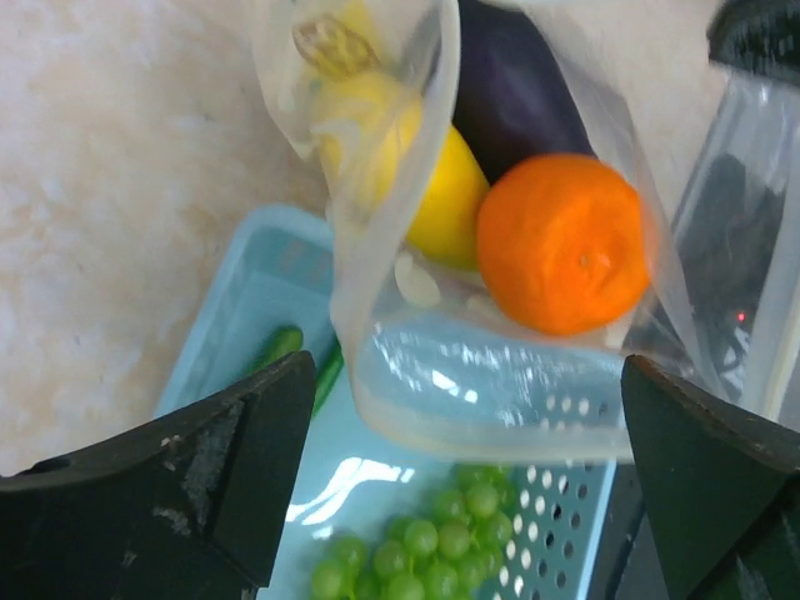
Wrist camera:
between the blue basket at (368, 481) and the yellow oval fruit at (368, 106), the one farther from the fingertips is the blue basket.
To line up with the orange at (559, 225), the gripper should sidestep right.
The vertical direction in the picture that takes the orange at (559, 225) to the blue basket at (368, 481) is down.
